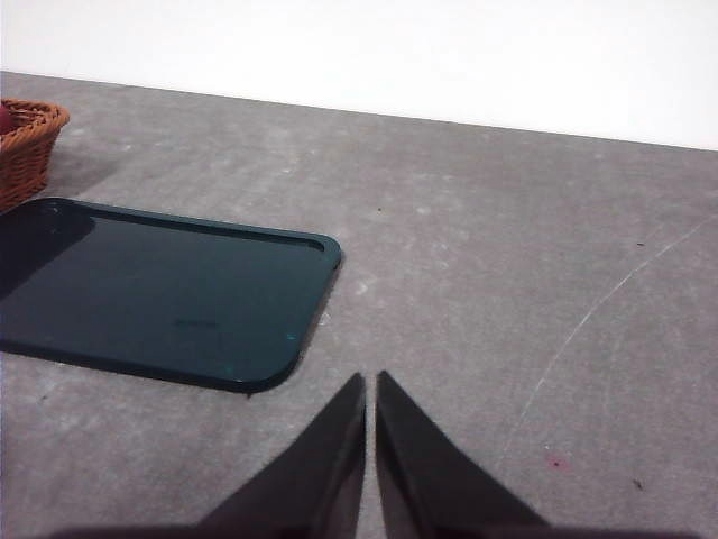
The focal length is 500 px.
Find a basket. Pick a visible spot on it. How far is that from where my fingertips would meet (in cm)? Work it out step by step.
Where the fingertips would meet: pixel (371, 389), depth ≈ 12.3 cm
Basket: pixel (26, 146), depth ≈ 41.0 cm
Forward = object depth − fingertip depth = 41.0 − 12.3 = 28.7 cm
Right of the fingertips ≈ -27.7 cm
Down from the fingertips ≈ -12.8 cm
Distance = √(forward² + right² + down²) = √(28.7² + (-27.7)² + (-12.8)²) = 41.9 cm
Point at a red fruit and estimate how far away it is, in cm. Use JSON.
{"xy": [6, 118], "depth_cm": 42.6}
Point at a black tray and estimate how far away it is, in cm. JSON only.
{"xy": [198, 302], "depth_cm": 32.8}
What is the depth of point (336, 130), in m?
0.642
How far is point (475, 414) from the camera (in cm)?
26.8
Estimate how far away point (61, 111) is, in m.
0.449
